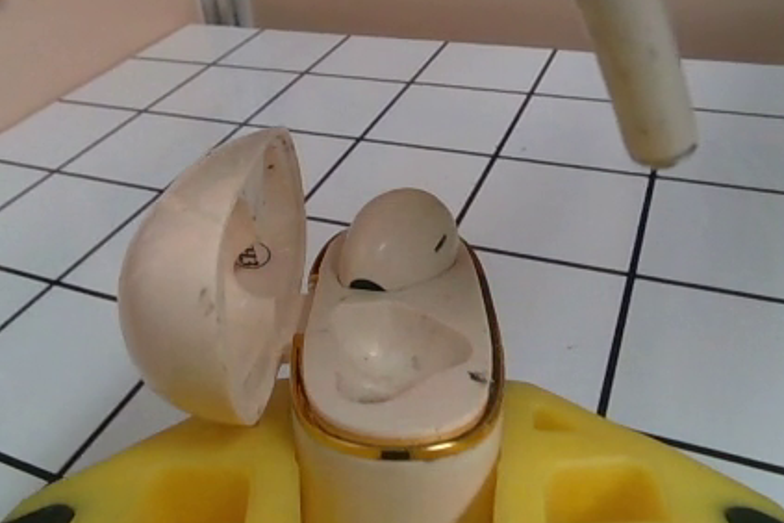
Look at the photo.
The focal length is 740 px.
Prompt: If the earbud at pixel (401, 245) stays put and the lid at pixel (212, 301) is nudged so they touch, which way is the lid nudged, right or left, as the camera sees it? Format: JSON
Response: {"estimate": "right"}

Prompt: Which way could the earbud at pixel (401, 245) slide in the image and risk hitting the lid, right or left? Format: JSON
Response: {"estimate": "left"}

